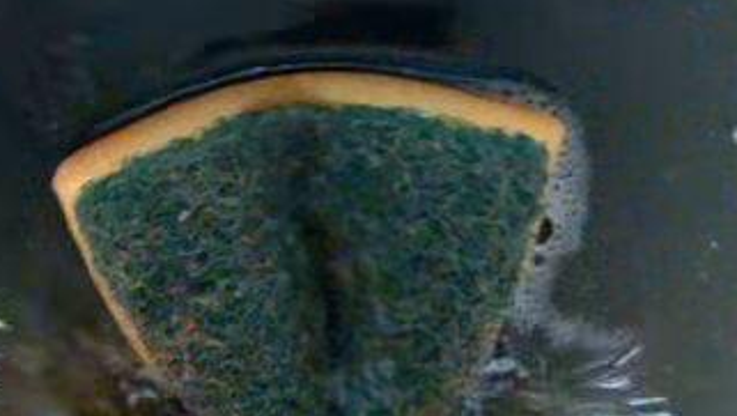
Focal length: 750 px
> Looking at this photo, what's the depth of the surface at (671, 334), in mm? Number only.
98
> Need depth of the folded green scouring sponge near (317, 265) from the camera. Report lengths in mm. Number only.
76
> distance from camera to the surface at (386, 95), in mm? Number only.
77
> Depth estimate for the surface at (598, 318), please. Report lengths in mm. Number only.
97
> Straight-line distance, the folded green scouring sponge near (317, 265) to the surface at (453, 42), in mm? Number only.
34
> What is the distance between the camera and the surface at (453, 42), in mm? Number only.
91
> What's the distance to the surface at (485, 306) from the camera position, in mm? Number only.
77
